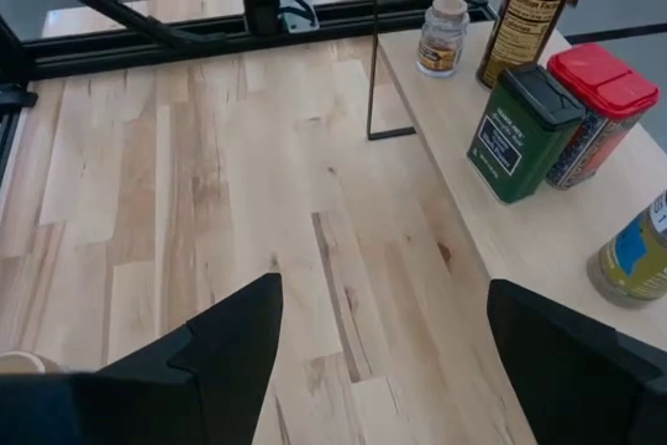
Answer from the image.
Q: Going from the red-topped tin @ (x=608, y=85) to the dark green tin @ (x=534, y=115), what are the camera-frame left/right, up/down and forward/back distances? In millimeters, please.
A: 55 to the left, 23 down, 12 back
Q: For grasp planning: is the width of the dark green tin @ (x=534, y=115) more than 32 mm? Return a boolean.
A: True
